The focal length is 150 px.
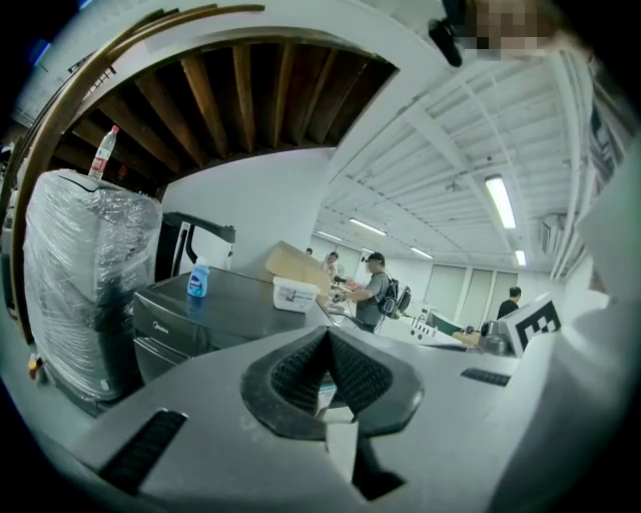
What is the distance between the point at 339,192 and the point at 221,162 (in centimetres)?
236.2

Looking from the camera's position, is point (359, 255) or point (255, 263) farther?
point (359, 255)

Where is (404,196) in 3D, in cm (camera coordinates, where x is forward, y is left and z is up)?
(243.6, -146.2, 103.2)

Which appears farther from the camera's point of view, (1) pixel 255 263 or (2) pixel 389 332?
(2) pixel 389 332

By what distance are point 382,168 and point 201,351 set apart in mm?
2539

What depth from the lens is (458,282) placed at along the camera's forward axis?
158.75 inches

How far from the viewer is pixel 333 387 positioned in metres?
0.358

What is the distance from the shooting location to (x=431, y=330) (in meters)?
2.173

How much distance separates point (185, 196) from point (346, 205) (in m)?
3.245

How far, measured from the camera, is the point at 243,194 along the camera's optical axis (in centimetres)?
144.2

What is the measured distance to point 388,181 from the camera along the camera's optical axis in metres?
2.210

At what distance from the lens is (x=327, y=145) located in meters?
1.602

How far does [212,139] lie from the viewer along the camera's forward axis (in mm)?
927

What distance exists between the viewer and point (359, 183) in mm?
2533

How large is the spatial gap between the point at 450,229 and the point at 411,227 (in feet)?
3.117

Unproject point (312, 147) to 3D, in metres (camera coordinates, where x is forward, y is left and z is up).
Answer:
(1.554, 0.115, 1.247)

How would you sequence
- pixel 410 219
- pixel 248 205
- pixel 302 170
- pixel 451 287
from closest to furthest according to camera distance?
pixel 248 205 < pixel 302 170 < pixel 410 219 < pixel 451 287
